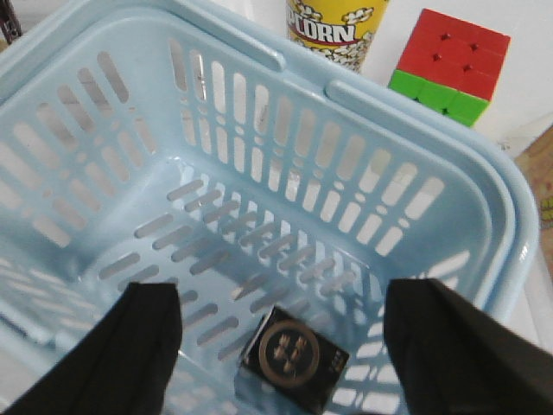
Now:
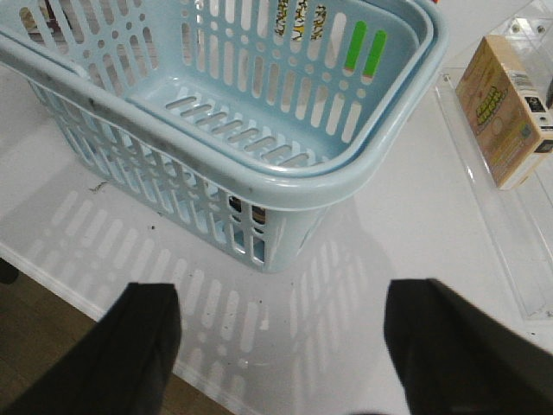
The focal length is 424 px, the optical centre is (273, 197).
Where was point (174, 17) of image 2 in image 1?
[172, 103]
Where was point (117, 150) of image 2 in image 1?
hidden
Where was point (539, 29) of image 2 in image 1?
out of view
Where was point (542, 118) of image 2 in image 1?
out of view
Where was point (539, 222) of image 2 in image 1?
out of view
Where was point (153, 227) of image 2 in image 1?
hidden
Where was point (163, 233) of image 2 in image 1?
hidden
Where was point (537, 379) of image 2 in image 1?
on the gripper
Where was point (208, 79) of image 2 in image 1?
[216, 162]
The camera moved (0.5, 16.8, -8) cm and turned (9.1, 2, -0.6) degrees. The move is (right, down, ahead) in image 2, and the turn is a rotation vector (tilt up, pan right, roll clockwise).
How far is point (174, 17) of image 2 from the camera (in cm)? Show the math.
Match in image 1: (172, 103)
Lens distortion: small
With the camera's turn undone = (172, 103) rotated by (-9.1, -2, 0.6) degrees = (159, 170)
Parallax in y = 170 − 17 = 153 px
Pixels from centre = 170 − 197 = -27 px
Depth = (focal length × move down − pixels from centre × move ahead) / parallax = (424 × 16.8 − (-27) × (-8)) / 153 = (7123.2 − 216) / 153 = 6907.2 / 153 = 45.1 cm
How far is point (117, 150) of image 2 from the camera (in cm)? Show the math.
Match in image 1: hidden, so can't triangulate
Depth by eye ≈ 35.0 cm
